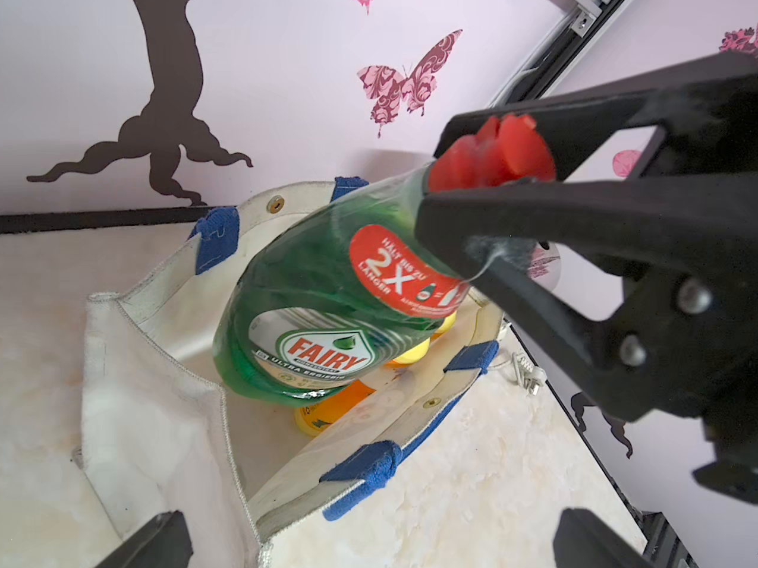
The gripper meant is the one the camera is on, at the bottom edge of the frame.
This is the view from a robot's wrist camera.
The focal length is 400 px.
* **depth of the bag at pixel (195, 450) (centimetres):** 20.7
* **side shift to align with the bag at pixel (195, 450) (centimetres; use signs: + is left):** 9.0
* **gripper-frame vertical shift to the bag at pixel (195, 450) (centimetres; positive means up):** -6.6
